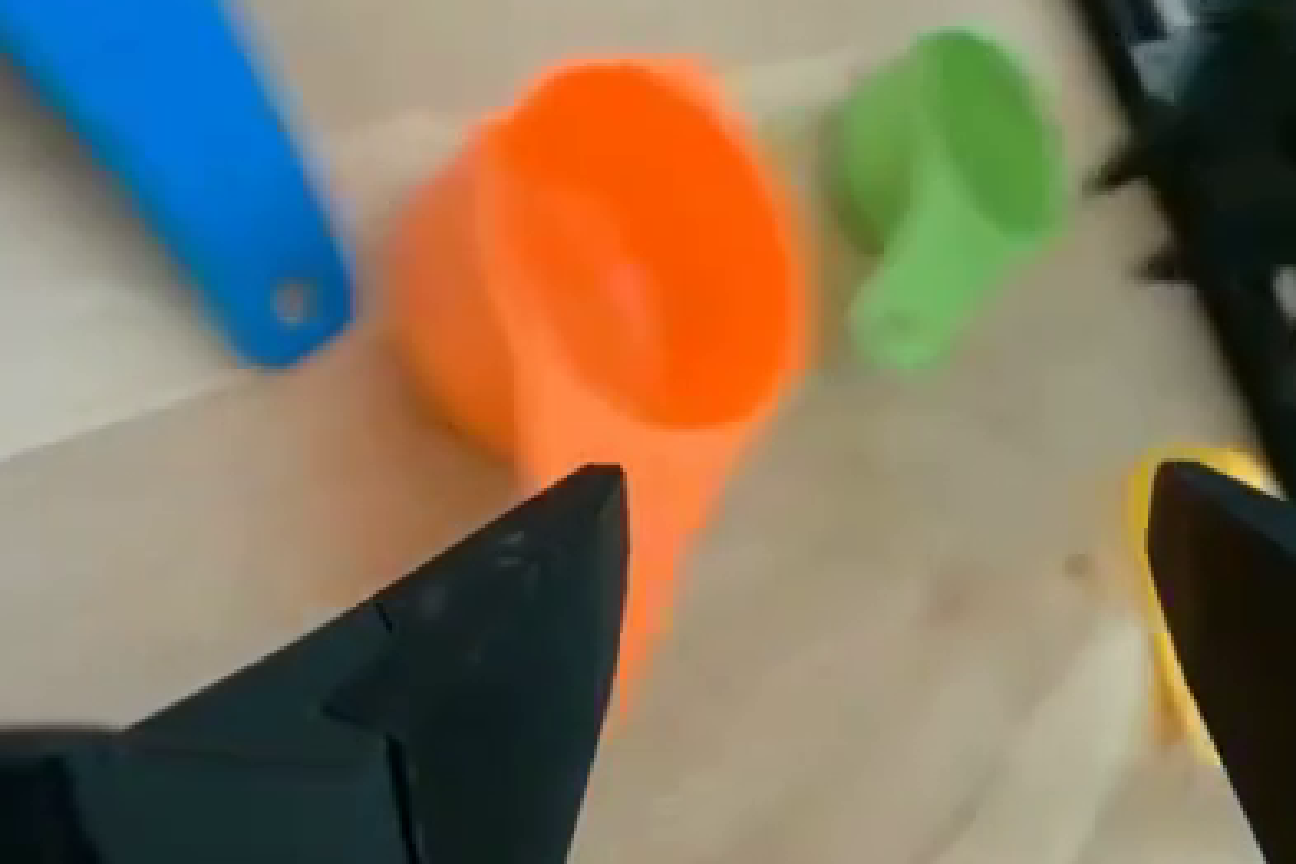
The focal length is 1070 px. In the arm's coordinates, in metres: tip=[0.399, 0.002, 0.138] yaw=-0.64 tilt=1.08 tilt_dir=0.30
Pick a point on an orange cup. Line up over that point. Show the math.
Orange cup: pixel (598, 285)
Spot straight below the gripper: (287, 665)
Gap right in the image ≈ 0.051 m
Gap up in the image ≈ 0.094 m
Image right, in the arm's axes = (cos(yaw), sin(yaw)) = (cos(-0.64), sin(-0.64)) = (0.802, -0.597)
Image up, in the arm's axes = (-sin(yaw), cos(yaw)) = (0.597, 0.802)
Move = gap right · image right + gap up · image up = 0.051 · (0.802, -0.597) + 0.094 · (0.597, 0.802) = (0.097, 0.045) m
Target = tip + move = (0.399, 0.002) + (0.097, 0.045) = (0.496, 0.047) m
Distance to move = √(0.097² + 0.045²) = 0.107 m
Lined up to begin with (within 0.02 m)? 0.107 ≥ 0.02, so no
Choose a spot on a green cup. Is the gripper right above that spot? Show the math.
Green cup: pixel (951, 192)
Spot straight below the gripper: (287, 665)
Gap right in the image ≈ 0.148 m
Gap up in the image ≈ 0.149 m
Image right, in the arm's axes = (cos(yaw), sin(yaw)) = (cos(-0.64), sin(-0.64)) = (0.802, -0.597)
Image up, in the arm's axes = (-sin(yaw), cos(yaw)) = (0.597, 0.802)
Move = gap right · image right + gap up · image up = 0.148 · (0.802, -0.597) + 0.149 · (0.597, 0.802) = (0.208, 0.031) m
Target = tip + move = (0.399, 0.002) + (0.208, 0.031) = (0.607, 0.033) m
Distance to move = √(0.208² + 0.031²) = 0.210 m
Lined up (within 0.02 m)? 0.210 ≥ 0.02, so no
